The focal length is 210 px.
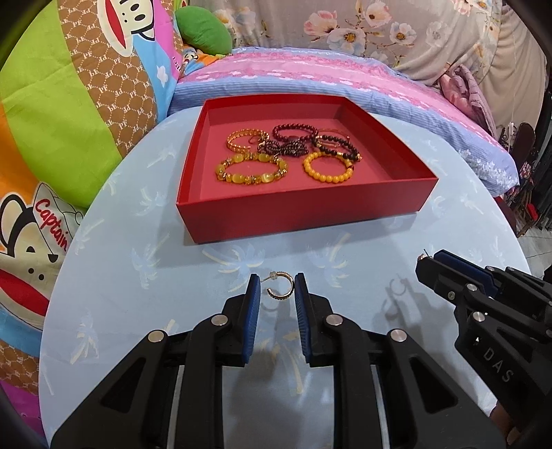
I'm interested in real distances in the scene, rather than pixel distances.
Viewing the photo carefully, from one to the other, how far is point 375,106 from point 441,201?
32.0 cm

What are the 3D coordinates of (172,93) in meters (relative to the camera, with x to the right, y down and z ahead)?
(-0.247, -0.312, 0.393)

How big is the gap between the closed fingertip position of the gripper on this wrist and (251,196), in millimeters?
57

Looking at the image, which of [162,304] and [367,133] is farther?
[367,133]

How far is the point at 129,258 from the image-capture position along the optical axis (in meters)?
0.160

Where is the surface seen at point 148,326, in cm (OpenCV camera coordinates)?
(-9.6, 7.7, 12.6)

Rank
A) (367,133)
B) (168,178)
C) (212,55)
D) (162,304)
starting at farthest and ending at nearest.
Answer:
(212,55) > (367,133) > (168,178) > (162,304)

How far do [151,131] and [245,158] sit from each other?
223mm

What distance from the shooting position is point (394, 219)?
19.8 cm

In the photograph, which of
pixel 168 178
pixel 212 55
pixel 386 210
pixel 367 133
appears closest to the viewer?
pixel 386 210

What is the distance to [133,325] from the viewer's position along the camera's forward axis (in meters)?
0.124

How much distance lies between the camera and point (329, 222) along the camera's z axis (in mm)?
185

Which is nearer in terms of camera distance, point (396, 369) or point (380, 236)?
point (396, 369)

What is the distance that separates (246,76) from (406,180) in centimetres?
46.2

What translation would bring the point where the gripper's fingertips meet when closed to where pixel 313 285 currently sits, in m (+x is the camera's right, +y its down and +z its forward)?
(0.029, 0.011, 0.025)

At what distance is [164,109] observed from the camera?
1.207 ft

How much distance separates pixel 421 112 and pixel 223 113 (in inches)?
19.39

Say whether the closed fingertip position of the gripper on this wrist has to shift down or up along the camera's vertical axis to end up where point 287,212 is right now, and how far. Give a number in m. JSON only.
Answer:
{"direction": "up", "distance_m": 0.044}

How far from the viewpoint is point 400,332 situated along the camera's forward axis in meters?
0.064

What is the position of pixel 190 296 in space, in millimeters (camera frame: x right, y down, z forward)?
(-65, 55, 145)

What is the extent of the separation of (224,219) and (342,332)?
11.5cm

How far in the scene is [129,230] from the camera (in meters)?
0.179

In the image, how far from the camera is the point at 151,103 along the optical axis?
12.09 inches

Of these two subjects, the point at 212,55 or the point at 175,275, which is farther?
the point at 212,55

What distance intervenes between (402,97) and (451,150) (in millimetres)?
245

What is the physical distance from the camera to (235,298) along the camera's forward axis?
9.7 cm

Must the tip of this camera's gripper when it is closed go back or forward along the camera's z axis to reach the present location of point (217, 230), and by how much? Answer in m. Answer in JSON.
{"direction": "forward", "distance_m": 0.032}
